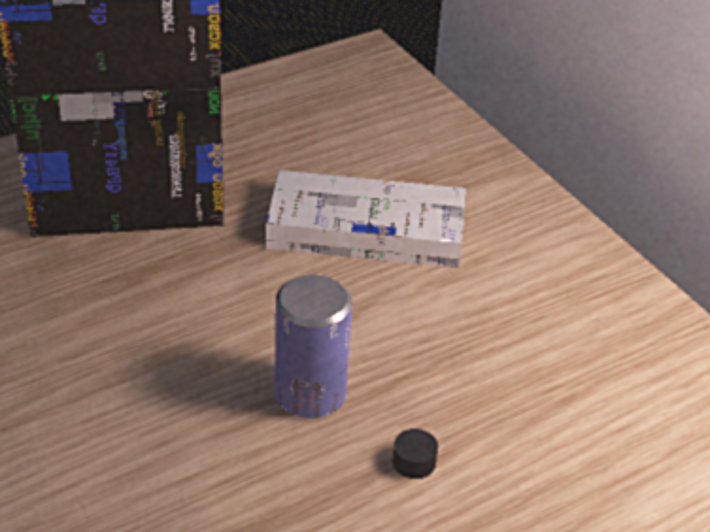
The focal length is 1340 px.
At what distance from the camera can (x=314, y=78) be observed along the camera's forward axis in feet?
5.34

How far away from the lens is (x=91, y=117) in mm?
1291

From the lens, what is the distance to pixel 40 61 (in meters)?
1.24

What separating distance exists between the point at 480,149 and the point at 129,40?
46.2cm

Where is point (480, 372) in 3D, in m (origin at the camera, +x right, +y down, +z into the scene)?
(0.118, 0.101, 1.259)

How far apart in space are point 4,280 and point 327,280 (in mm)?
362

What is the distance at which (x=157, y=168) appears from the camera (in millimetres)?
1342

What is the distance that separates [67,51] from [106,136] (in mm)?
102

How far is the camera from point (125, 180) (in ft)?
4.41

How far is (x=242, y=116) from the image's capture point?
155.9cm

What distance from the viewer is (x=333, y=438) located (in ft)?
3.90

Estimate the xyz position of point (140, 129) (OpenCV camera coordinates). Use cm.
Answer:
(-21.0, -13.4, 130.8)

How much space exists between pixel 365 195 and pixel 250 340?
220 mm

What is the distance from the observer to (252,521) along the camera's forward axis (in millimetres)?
1113

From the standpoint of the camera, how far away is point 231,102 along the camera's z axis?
1.58m

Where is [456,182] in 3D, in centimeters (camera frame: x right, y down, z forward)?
(11.2, -9.3, 148.2)

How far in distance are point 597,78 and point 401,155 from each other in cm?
24.4
